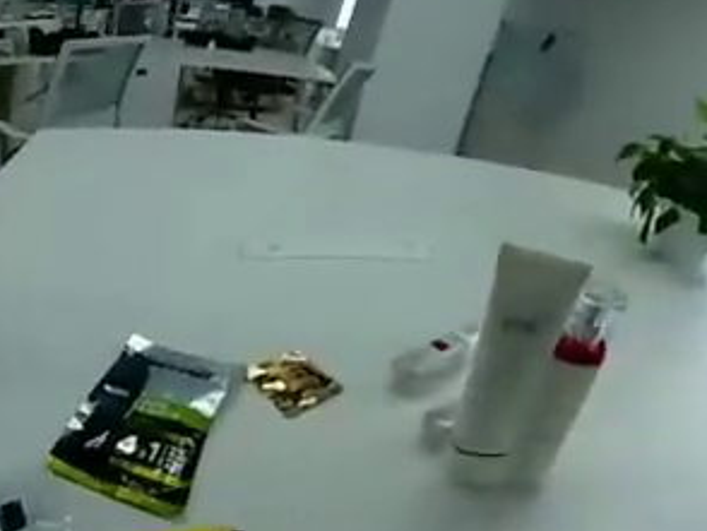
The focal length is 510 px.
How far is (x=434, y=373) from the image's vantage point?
0.471m

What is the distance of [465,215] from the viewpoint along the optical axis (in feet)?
3.007

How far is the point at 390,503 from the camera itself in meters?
0.329

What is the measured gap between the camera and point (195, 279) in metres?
0.556

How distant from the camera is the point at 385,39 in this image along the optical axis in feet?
9.156

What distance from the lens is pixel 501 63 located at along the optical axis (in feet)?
12.297

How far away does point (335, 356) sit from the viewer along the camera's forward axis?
0.476m

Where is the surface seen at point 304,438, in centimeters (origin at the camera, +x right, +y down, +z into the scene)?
(-4.3, 12.9, 37.7)

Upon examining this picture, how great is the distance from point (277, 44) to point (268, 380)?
3506 millimetres

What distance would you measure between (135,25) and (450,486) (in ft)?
12.571

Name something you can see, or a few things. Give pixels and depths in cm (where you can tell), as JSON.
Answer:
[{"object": "small white bottle", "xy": [434, 361], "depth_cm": 44.5}, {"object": "white tube", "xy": [520, 366], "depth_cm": 30.4}, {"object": "small card", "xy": [13, 517]}, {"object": "gold sachet", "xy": [294, 380], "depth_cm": 43.3}, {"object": "red collar", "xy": [580, 347], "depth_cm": 30.6}]

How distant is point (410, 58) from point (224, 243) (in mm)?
2591

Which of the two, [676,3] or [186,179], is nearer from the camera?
[186,179]

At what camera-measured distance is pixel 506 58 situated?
370.5 cm

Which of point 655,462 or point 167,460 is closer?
point 167,460

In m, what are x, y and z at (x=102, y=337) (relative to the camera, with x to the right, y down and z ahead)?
(-0.245, 0.059, 0.440)

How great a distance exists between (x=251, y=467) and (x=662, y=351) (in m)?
0.547

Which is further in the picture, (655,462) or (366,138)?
(366,138)
